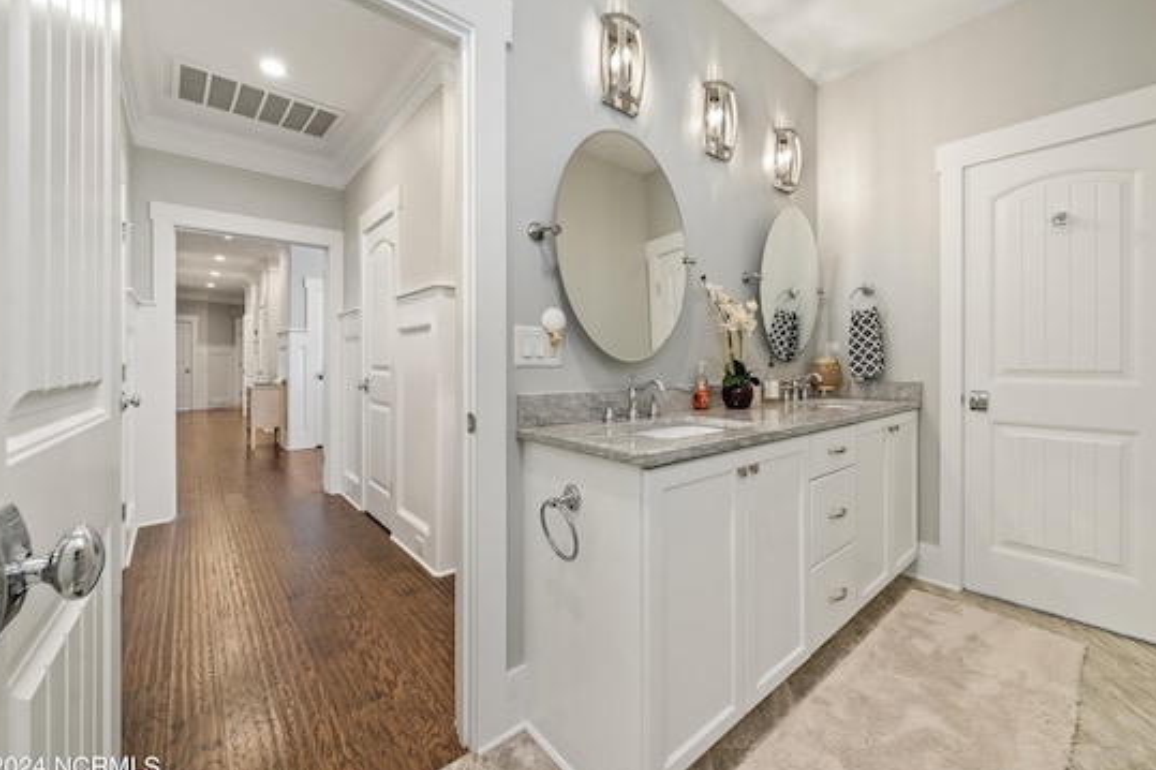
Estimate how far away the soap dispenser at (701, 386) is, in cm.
213.5
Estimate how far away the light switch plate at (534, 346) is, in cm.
163.5
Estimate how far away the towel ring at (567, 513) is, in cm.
137.5
